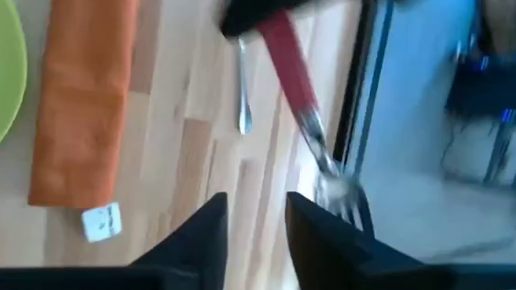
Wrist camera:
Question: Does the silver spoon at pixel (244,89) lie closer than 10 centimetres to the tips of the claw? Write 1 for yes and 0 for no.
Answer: 0

